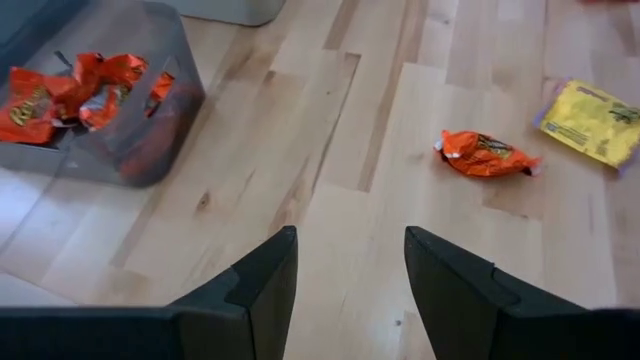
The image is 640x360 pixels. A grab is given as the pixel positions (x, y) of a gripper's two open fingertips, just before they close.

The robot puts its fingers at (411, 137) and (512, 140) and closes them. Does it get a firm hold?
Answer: No

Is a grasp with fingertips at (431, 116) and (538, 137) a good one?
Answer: No

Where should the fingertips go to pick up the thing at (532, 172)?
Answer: [[455, 118], [509, 202]]

